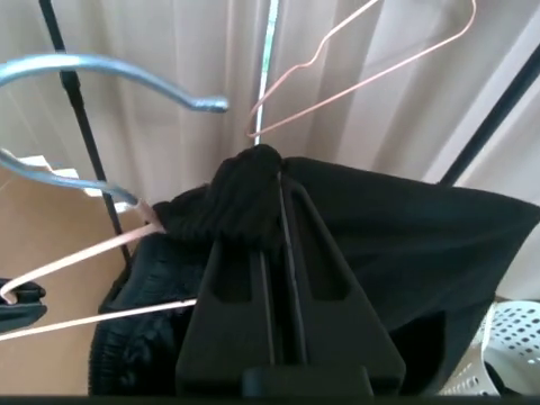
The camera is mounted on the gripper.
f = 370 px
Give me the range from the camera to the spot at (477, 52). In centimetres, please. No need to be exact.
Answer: 60 centimetres.
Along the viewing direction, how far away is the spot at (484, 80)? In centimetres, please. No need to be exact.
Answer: 61 centimetres.
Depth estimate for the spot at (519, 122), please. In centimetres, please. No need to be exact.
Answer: 70 centimetres.
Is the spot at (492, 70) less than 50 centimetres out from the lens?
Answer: Nope.
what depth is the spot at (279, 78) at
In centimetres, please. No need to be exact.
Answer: 75 centimetres.
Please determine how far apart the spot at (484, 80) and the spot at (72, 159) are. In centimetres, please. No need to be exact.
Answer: 135 centimetres.
